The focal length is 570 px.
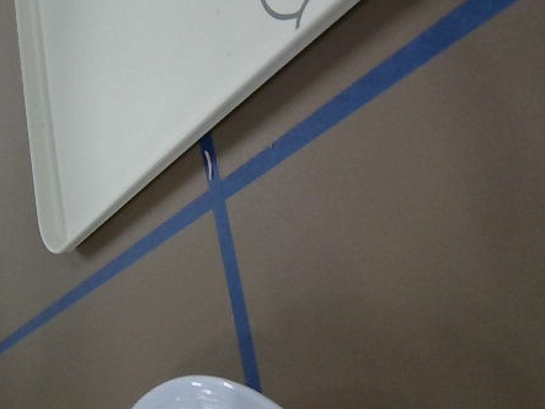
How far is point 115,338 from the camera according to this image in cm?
34.9

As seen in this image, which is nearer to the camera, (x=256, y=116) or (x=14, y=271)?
(x=256, y=116)

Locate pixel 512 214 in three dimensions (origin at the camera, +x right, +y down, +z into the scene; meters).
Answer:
(0.068, 0.003, 0.159)

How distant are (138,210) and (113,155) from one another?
0.04m

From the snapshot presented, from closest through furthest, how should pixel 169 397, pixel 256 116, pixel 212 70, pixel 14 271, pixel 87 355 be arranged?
pixel 169 397
pixel 256 116
pixel 212 70
pixel 87 355
pixel 14 271

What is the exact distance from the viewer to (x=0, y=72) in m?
0.55

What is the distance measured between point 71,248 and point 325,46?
23.7cm

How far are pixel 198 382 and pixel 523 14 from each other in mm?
166

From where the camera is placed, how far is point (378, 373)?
0.19 m

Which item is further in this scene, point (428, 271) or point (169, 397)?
point (169, 397)

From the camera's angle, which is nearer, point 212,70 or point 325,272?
point 325,272

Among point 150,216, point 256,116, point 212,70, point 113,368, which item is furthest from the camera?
point 113,368

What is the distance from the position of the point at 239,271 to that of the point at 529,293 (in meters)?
0.13

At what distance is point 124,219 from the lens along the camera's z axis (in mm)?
345

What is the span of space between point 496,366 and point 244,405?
0.284 ft

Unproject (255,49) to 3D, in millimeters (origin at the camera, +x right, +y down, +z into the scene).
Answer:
(-7, -67, 252)

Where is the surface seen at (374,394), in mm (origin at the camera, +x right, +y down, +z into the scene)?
(36, 66, 194)

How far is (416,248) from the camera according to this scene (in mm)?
184

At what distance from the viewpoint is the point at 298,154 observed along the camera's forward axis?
0.755ft

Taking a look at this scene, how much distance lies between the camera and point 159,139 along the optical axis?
0.31 metres

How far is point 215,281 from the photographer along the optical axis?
10.64 inches

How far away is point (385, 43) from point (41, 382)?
15.07 inches

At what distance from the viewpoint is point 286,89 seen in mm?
237
